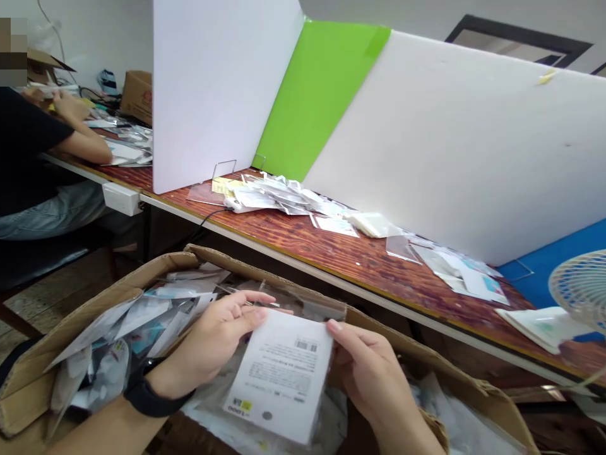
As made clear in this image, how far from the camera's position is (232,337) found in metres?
0.176

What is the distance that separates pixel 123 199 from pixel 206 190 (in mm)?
221

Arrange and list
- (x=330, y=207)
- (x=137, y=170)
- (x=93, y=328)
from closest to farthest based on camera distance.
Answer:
(x=93, y=328) → (x=137, y=170) → (x=330, y=207)

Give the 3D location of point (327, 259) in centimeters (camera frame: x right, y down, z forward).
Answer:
(5.5, 10.2, 50.0)

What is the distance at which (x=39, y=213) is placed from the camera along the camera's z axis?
1.235 feet

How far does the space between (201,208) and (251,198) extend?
0.479ft

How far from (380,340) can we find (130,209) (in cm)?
59.9

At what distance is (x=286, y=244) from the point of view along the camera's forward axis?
48.3cm

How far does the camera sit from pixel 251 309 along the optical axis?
222 millimetres

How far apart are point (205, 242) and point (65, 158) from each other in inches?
30.74

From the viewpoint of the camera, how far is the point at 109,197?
40.0cm

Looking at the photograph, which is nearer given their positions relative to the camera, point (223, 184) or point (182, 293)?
point (182, 293)

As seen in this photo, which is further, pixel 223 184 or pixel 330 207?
pixel 330 207

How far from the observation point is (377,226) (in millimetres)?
768

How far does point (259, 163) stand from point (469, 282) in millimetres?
924

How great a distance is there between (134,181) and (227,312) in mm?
506

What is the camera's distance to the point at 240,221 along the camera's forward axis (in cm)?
48.6

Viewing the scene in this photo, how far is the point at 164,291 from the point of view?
0.331 m

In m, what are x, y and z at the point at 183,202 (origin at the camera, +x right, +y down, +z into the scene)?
(-0.301, -0.086, 0.451)

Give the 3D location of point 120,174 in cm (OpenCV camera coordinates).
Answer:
(-47.8, -18.7, 42.6)

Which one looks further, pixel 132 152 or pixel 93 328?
pixel 132 152

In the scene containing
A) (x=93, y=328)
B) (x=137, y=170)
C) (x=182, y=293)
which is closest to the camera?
(x=93, y=328)

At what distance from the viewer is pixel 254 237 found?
0.456 m
